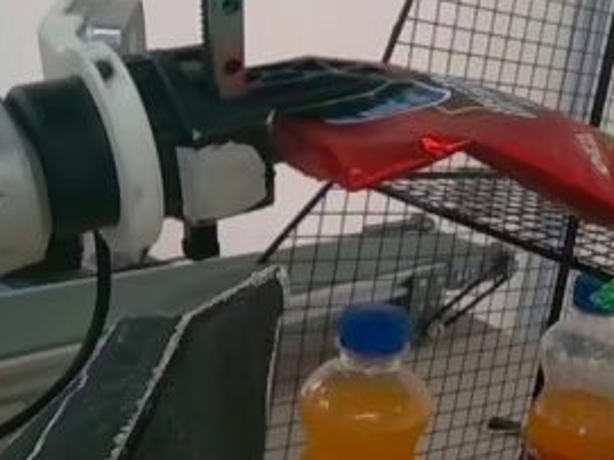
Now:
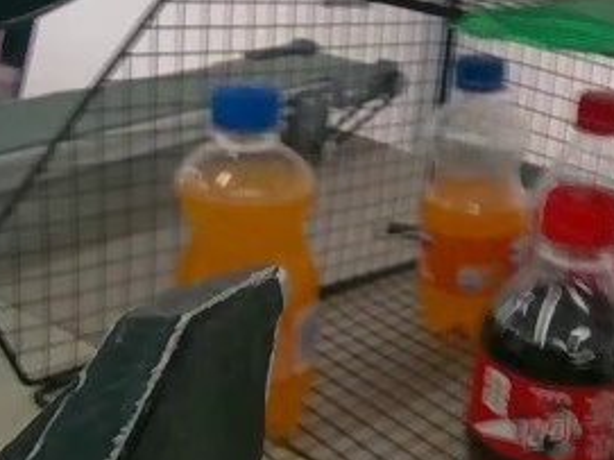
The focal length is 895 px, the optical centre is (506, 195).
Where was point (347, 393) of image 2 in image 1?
out of view
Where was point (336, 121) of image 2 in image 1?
[448, 301]
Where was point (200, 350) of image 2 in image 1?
on the gripper
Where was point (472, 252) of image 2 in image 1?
out of view
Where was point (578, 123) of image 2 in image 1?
out of view
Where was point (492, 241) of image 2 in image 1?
out of view
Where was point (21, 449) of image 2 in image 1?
on the gripper
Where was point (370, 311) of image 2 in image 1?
out of view
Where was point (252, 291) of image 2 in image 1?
on the gripper
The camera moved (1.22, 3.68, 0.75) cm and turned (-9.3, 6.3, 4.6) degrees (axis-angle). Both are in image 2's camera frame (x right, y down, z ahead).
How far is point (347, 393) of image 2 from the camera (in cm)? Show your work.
Match in image 1: out of view, so can't triangulate
Depth by eye: about 43.1 cm
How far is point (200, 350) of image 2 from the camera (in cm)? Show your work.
Match in image 1: it moves with the camera, so can't triangulate
Depth by eye: about 7.7 cm
